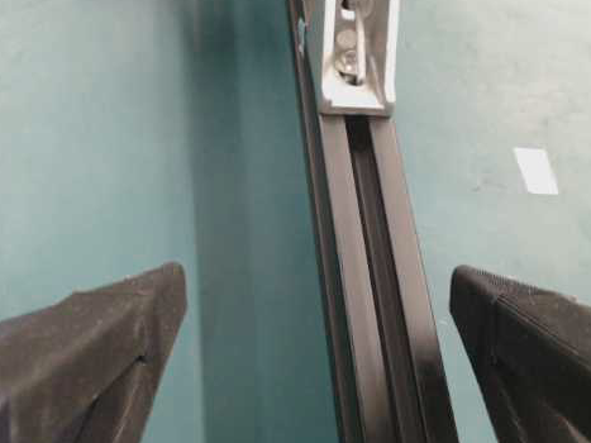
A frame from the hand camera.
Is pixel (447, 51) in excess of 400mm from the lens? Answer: no
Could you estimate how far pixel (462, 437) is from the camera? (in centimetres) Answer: 19.6cm
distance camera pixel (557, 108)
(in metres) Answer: 0.271m
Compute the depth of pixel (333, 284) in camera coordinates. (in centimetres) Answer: 17.9cm
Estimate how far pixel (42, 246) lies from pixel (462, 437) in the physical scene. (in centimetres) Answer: 11.6cm
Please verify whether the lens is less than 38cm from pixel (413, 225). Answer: yes
